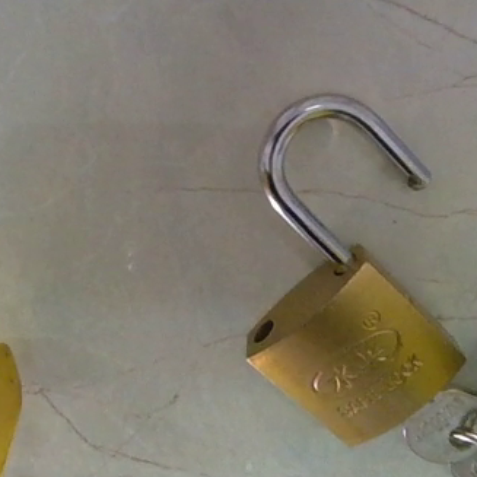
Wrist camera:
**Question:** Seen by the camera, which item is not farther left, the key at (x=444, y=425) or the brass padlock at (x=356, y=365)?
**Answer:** the key

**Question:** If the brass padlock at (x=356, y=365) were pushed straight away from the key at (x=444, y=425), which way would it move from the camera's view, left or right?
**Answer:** left

